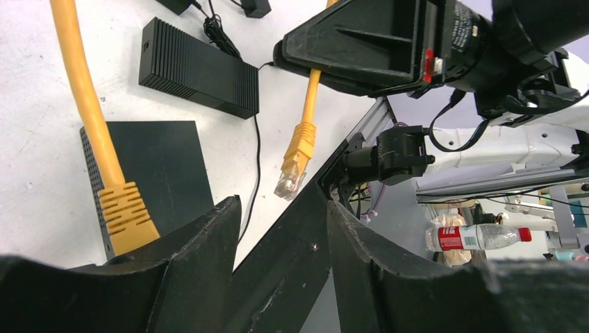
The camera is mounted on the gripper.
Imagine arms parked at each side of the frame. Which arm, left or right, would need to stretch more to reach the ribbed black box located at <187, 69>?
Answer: Right
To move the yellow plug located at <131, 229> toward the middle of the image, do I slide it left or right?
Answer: Right
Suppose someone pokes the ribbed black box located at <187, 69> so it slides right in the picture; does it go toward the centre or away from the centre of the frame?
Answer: Toward the centre
